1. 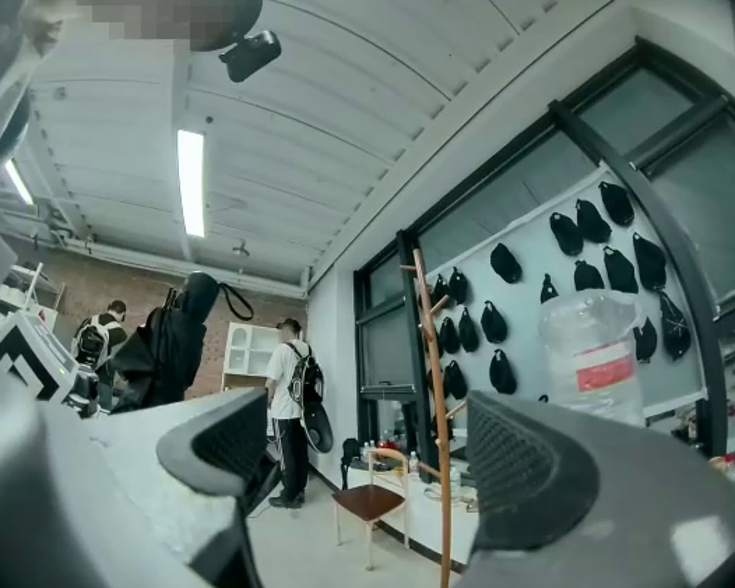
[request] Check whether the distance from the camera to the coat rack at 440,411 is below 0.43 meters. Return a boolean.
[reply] false
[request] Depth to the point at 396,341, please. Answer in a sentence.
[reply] The picture puts the point at 396,341 at a depth of 1.94 meters.
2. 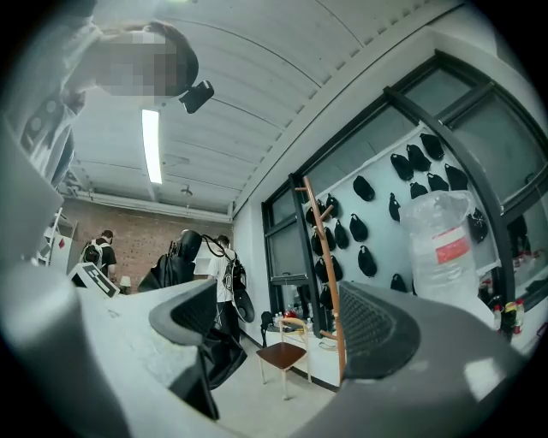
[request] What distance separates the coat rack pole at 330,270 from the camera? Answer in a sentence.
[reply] The coat rack pole at 330,270 sits 0.55 meters from the camera.
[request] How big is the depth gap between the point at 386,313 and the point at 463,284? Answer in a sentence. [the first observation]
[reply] Measured from the camera, the point at 386,313 sits behind the point at 463,284 by 0.70 meters.
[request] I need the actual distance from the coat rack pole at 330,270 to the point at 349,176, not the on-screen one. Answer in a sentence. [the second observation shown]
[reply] The estimated distance from the point at 349,176 to the coat rack pole at 330,270 is 1.08 meters.
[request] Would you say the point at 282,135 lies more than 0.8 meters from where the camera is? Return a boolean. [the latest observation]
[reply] true
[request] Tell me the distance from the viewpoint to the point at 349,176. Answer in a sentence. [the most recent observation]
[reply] The scene depth at the point at 349,176 is 1.20 meters.
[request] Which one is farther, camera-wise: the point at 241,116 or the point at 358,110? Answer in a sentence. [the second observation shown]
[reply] Of the point at 241,116 and the point at 358,110, the more distant from the viewpoint is the point at 241,116.
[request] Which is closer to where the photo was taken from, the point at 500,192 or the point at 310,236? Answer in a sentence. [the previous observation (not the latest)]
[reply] Of the point at 500,192 and the point at 310,236, nearest the camera position is the point at 500,192.
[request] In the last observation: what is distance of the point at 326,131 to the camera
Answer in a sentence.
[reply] The distance from the camera to the point at 326,131 is 1.29 meters.
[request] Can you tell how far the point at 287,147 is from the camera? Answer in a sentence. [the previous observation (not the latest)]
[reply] Along the camera's viewing axis, the point at 287,147 is 1.45 meters out.
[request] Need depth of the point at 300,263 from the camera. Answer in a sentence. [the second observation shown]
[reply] The distance from the camera to the point at 300,263 comes out to 1.61 meters.
